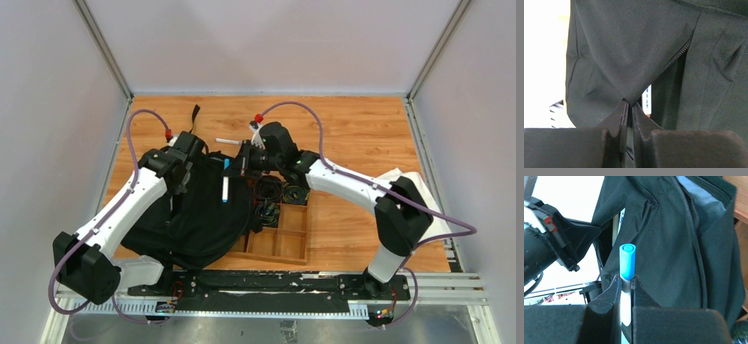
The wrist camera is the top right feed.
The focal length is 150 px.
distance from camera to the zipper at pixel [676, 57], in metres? Close to 0.131 m.
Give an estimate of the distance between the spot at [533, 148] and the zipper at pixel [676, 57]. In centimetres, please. I get 12.0 cm.
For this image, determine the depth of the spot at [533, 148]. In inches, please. Its depth is about 1.2 in.
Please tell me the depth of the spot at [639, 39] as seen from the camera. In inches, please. Its depth is about 5.4 in.
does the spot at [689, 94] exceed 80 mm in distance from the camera yes
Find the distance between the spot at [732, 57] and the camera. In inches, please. I'd estimate 4.9 in.
